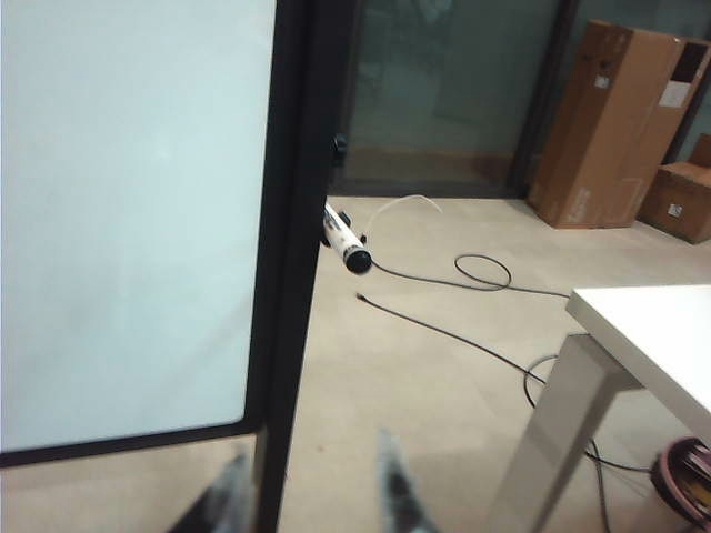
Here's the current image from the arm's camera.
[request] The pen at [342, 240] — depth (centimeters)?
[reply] 29.3
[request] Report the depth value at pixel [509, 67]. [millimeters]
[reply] 2638
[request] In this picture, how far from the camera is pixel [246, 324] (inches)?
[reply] 13.5
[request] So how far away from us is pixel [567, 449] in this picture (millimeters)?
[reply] 500
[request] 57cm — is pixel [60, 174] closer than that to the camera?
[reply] yes
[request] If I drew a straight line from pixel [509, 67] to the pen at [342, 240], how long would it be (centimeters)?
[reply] 267.0
